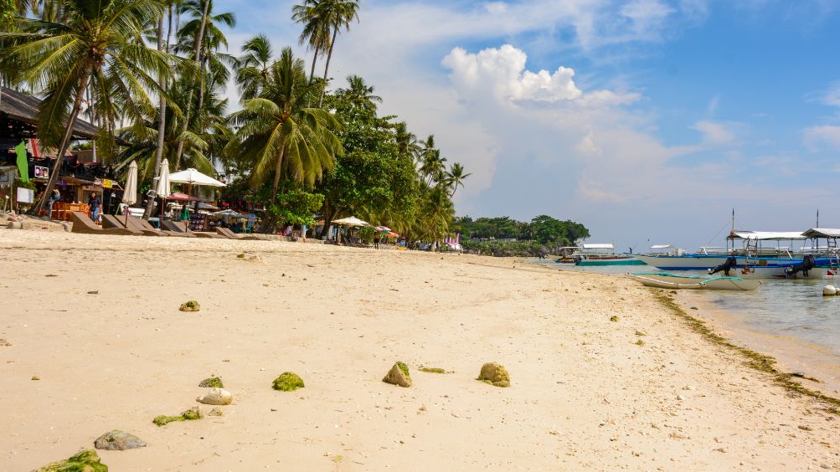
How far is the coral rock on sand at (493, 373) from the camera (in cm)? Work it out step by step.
Opposite edges: (477, 378), (510, 378)
Actual span ~ 31.0 cm
Apparent span = 510 - 477 = 33 px
Focal length ~ 570 px
Distance from the camera = focal length * actual span / apparent span = 570 * 31.0 / 33 = 535.5 cm
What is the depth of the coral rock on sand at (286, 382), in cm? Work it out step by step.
Opposite edges: (271, 384), (304, 380)
Actual span ~ 23.7 cm
Apparent span = sqrt((304 - 271)**2 + (384 - 380)**2) = 33 px
Distance from the camera = focal length * actual span / apparent span = 570 * 23.7 / 33 = 409.4 cm
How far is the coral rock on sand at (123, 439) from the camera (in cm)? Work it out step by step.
Opposite edges: (93, 443), (146, 443)
Actual span ~ 26.8 cm
Apparent span = 146 - 93 = 53 px
Distance from the camera = focal length * actual span / apparent span = 570 * 26.8 / 53 = 288.2 cm
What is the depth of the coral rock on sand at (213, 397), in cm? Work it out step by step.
Opposite edges: (197, 397), (233, 397)
Actual span ~ 23.5 cm
Apparent span = 233 - 197 = 36 px
Distance from the camera = focal length * actual span / apparent span = 570 * 23.5 / 36 = 372.1 cm
